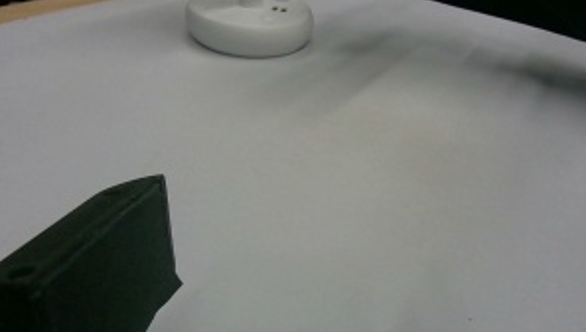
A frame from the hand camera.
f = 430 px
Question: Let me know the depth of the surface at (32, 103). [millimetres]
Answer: About 307 millimetres from the camera.

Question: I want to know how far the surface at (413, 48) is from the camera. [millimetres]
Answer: About 439 millimetres.

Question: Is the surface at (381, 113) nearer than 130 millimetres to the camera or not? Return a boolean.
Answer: false

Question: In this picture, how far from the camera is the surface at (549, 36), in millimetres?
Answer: Somewhere near 507 millimetres.

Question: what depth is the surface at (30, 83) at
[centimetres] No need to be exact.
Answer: Looks like 33 centimetres.

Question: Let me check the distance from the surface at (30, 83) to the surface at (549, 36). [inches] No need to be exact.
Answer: ~22 inches

